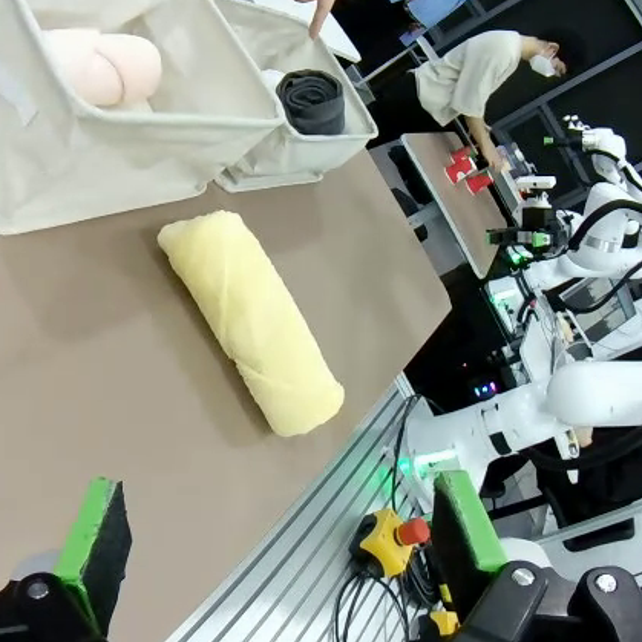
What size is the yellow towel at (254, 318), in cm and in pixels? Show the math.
Physical span ≈ 21.3 cm
Opposite edges: (194, 219), (319, 424)
Span in the image = sqrt((319 - 194)^2 + (424 - 219)^2) = 240 px
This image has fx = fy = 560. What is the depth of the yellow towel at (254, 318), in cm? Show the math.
Distance = focal length * physical span / span in the image = 560 * 21.3 / 240 = 49.7 cm
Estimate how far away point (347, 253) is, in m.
0.818
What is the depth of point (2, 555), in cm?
29.2
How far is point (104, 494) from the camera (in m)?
0.129
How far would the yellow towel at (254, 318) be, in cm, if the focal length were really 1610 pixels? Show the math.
Distance = focal length * physical span / span in the image = 1610 * 21.3 / 240 = 142.9 cm
